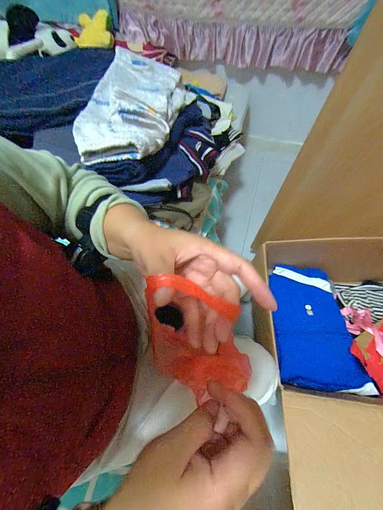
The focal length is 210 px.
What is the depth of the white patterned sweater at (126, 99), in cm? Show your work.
Endpoints: (147, 58), (85, 165)
Real span: about 27.4 cm
Span in the image = sqrt((147 - 85)^2 + (165 - 58)^2) = 124 px
Distance from the camera = focal length * real span / span in the image = 210 * 27.4 / 124 = 46.4 cm
